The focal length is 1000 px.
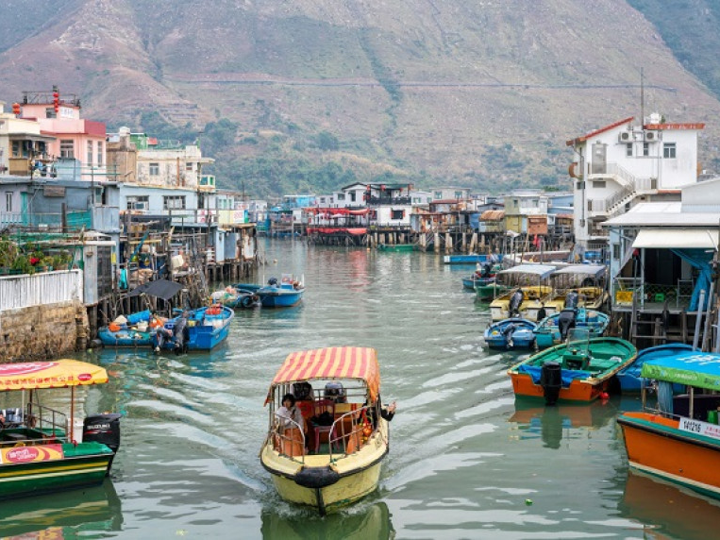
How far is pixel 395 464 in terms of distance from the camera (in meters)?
22.5

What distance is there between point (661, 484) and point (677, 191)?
41.4 meters

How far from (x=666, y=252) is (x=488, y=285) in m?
20.5

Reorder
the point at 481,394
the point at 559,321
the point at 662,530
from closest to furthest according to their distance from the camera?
the point at 662,530, the point at 481,394, the point at 559,321

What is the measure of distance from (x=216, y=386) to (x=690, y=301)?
15711 mm

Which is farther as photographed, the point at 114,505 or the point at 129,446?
the point at 129,446

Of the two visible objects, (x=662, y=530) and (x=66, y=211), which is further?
(x=66, y=211)

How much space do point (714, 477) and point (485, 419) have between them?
804cm

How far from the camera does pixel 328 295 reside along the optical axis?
59312mm

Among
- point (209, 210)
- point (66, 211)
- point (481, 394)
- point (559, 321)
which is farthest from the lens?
point (209, 210)

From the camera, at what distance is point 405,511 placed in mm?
19500

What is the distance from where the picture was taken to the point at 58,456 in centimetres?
1973

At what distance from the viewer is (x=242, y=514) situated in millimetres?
19264

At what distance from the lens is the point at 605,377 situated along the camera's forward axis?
91.5 feet

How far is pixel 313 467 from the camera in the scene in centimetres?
1842

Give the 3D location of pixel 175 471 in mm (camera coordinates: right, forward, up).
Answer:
(-4044, 21904, -4428)

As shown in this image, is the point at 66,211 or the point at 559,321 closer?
the point at 559,321

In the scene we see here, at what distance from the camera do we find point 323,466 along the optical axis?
1856cm

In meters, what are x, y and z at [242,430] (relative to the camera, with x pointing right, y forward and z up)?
(-3.00, 25.59, -4.11)

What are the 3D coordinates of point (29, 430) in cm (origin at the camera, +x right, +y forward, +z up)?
(-686, 2072, -334)

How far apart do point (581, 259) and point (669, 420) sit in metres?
38.9

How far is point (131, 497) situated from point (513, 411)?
11520mm

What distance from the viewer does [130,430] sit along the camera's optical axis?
82.8 feet
